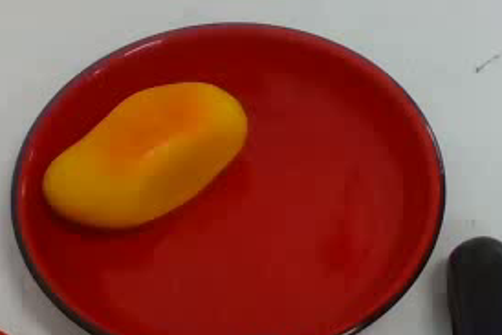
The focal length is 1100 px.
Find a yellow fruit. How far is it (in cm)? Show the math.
Location: (167, 138)
Edges: (74, 220), (224, 92)
Apparent size = √((224 − 74)² + (220 − 92)²) = 197 px
True size ≈ 11.2 cm
Depth = focal length × true size ÷ apparent size = 1100 × 11.2 ÷ 197 = 62.5 cm
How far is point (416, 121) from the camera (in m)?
0.642
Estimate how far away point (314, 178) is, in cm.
64.3
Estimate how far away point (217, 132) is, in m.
0.620
